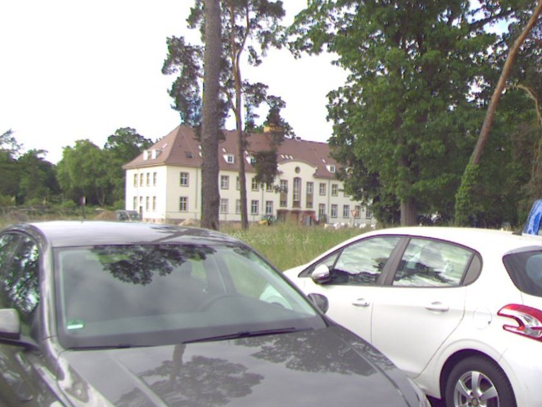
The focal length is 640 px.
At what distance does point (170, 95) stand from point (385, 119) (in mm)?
18079

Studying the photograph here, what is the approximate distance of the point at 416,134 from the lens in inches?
1564

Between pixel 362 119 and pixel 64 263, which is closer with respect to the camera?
pixel 64 263

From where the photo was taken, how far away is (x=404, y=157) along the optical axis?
135 ft

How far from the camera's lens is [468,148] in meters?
39.5

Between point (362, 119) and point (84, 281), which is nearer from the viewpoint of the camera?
point (84, 281)

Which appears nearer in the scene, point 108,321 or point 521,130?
point 108,321

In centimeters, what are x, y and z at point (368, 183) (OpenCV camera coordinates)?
(1060, -206, 6820)

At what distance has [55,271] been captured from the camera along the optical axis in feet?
10.7

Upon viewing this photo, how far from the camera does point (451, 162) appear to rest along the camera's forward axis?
39.0 metres

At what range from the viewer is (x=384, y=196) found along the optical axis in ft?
214

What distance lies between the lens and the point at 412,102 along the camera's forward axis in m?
43.7

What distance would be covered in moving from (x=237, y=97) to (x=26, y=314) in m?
49.3

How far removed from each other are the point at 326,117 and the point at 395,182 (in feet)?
81.2

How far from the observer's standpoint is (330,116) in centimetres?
6766

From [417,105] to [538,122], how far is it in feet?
23.6

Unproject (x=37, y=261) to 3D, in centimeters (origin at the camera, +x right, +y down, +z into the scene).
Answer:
(-116, 29, 346)

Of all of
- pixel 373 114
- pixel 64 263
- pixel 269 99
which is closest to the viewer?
pixel 64 263

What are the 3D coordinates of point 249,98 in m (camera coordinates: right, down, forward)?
(-1.55, -8.29, 53.92)

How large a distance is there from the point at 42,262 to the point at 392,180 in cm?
4001

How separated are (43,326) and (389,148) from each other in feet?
126

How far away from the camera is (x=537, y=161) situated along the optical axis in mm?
35232

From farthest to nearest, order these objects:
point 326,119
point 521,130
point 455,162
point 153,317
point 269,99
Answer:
point 326,119, point 269,99, point 455,162, point 521,130, point 153,317
